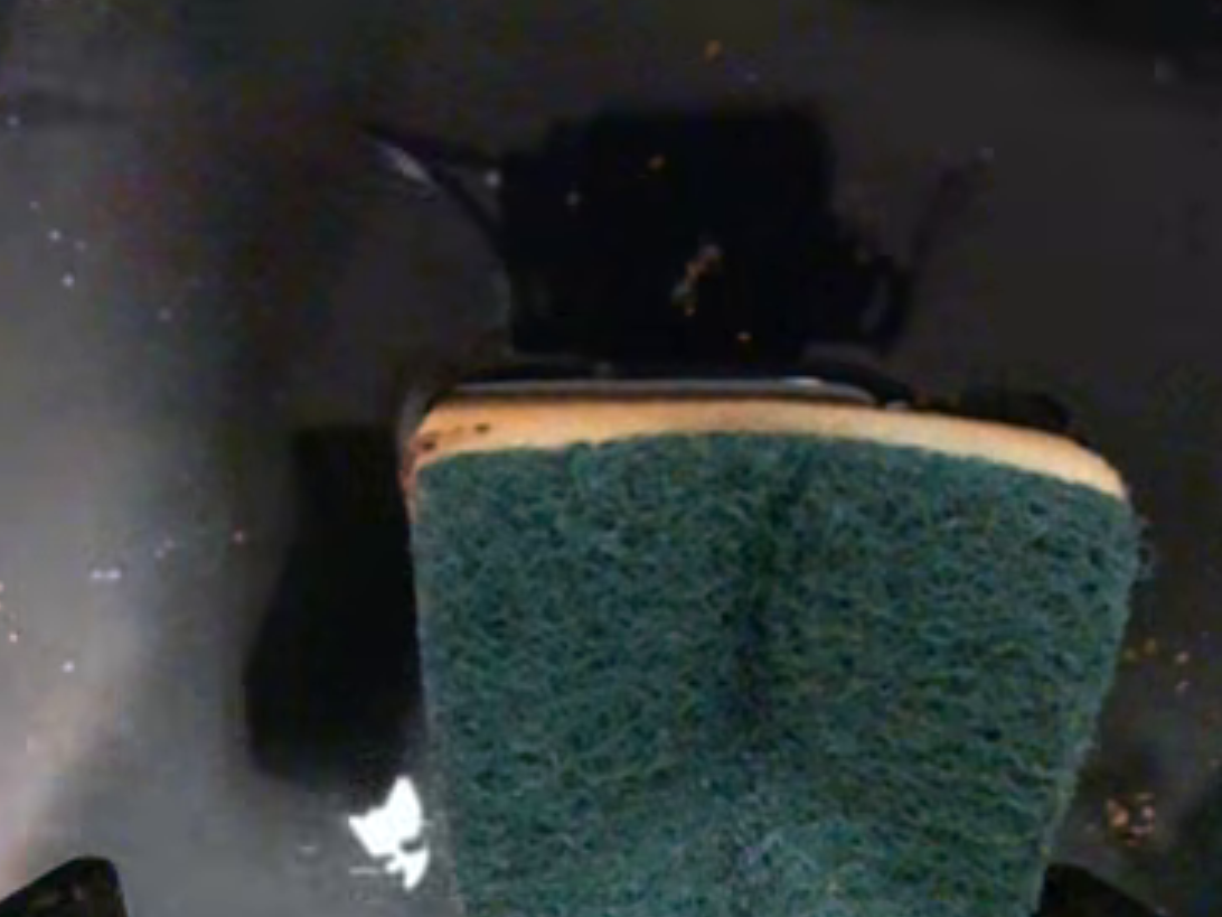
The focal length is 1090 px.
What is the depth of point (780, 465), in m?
0.076
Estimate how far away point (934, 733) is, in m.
0.079
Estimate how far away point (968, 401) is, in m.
0.103
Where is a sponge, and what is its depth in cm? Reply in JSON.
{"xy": [777, 602], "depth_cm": 7.8}
